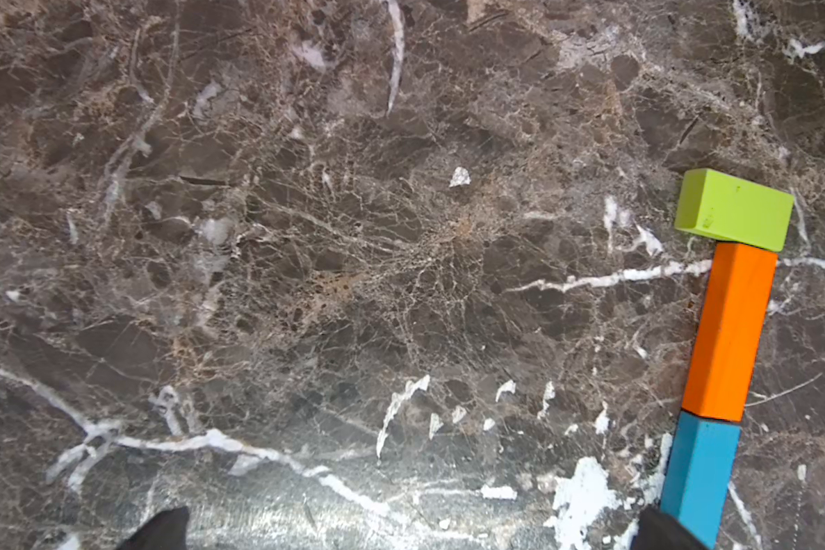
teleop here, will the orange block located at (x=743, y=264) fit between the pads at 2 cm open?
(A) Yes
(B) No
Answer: (B) No
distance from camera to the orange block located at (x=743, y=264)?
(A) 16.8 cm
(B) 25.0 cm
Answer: (B) 25.0 cm
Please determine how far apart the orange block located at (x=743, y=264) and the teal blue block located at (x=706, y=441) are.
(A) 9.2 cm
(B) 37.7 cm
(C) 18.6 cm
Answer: (A) 9.2 cm
